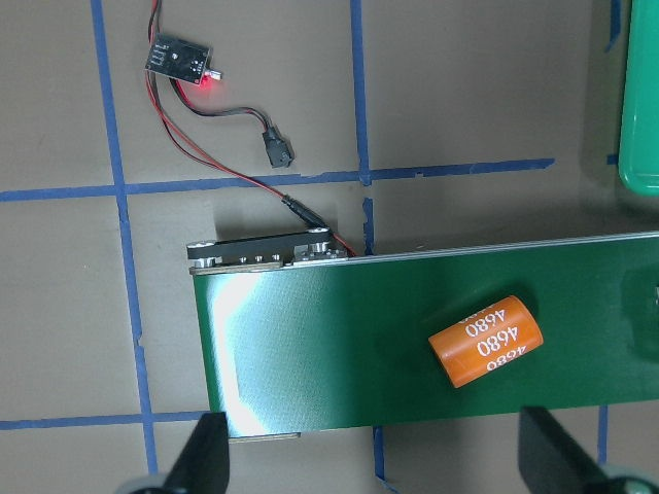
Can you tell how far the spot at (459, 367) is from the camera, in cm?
about 40.1cm
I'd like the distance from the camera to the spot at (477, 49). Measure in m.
about 0.453m
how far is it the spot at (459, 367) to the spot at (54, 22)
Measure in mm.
about 486mm
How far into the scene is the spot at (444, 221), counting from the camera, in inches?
about 18.8in
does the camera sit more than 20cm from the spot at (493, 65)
yes
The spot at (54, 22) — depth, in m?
about 0.444m
